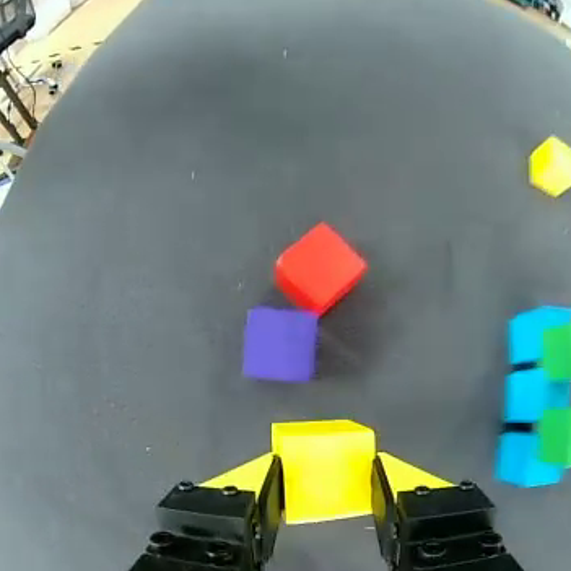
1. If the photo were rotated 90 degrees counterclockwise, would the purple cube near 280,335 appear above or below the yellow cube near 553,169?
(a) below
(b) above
(a) below
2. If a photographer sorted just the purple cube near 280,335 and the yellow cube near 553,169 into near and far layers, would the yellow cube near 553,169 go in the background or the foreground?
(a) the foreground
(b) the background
(b) the background
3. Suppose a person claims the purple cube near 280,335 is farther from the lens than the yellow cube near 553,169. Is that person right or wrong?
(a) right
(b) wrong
(b) wrong
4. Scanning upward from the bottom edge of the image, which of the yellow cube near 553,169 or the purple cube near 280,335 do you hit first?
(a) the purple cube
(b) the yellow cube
(a) the purple cube
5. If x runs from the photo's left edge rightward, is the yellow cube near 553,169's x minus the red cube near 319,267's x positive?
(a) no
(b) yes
(b) yes
